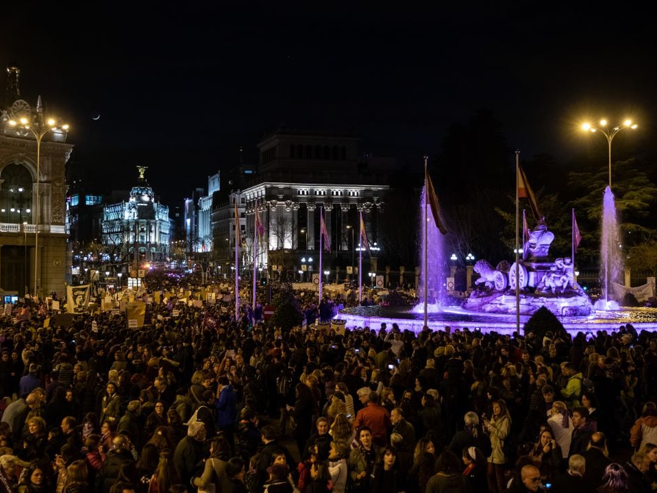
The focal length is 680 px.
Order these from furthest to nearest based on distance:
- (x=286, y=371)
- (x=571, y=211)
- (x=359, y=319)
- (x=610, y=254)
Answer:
(x=571, y=211)
(x=610, y=254)
(x=359, y=319)
(x=286, y=371)

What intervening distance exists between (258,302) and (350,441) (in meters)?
30.5

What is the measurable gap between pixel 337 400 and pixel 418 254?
225ft

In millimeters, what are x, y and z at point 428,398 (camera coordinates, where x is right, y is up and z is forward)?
(1334, -2028, 9097)

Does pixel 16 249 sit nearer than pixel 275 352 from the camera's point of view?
No

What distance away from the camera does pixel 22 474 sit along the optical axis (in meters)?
6.88

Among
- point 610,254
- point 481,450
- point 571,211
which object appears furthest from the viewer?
point 571,211

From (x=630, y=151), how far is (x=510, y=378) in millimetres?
49041

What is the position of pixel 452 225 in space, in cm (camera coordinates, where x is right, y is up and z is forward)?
(1216, 201, 6687)

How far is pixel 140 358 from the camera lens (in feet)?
44.9

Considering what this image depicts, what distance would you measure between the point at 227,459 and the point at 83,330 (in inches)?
576

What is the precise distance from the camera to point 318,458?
735 cm

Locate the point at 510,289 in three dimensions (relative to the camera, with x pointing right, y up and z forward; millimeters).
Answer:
(7586, -1798, 28336)

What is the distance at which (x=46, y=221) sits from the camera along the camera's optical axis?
166 ft

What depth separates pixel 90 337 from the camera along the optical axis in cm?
1766

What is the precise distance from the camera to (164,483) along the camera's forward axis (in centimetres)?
675

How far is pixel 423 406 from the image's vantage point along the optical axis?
933cm

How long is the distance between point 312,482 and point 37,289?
39851mm

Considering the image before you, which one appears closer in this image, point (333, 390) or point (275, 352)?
point (333, 390)

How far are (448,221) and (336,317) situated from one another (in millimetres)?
41886

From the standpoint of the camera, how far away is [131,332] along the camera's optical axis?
1929 centimetres

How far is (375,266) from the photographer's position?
71.2 meters
